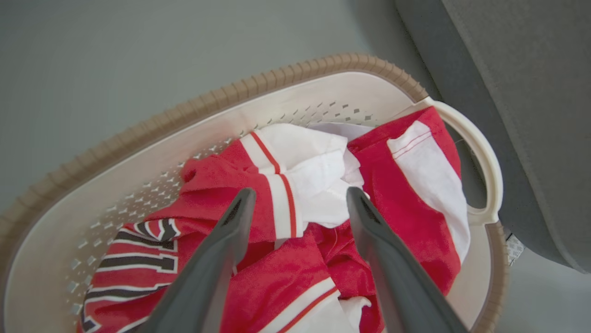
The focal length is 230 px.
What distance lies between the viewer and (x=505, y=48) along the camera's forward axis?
0.760 ft

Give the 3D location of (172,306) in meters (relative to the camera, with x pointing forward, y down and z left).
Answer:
(0.054, 0.032, 0.030)

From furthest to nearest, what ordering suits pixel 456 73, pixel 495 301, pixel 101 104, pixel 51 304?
1. pixel 456 73
2. pixel 101 104
3. pixel 495 301
4. pixel 51 304

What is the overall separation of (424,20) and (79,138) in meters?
0.408

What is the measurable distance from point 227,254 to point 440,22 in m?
0.361

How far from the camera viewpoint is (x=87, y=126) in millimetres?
185

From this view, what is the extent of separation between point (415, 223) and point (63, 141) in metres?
0.294

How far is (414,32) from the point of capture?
0.308 m

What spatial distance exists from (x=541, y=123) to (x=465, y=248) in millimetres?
195

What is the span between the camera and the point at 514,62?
23.1 cm

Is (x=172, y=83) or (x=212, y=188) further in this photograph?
(x=172, y=83)

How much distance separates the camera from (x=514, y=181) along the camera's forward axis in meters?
0.277

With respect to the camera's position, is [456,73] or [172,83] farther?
[456,73]

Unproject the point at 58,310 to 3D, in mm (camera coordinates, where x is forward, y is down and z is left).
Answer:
(118, 76, 135)

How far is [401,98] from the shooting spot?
0.176 metres

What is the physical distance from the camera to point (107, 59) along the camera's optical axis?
190mm

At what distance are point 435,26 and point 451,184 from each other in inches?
9.60

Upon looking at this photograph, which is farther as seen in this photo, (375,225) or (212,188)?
(212,188)

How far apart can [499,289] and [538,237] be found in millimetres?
216

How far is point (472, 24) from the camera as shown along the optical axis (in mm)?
248

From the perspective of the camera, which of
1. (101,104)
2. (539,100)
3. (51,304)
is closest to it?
(51,304)

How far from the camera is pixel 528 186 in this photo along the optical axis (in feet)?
0.866

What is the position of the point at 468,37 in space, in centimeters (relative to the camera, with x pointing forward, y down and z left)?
(25.6, -16.5, -20.3)
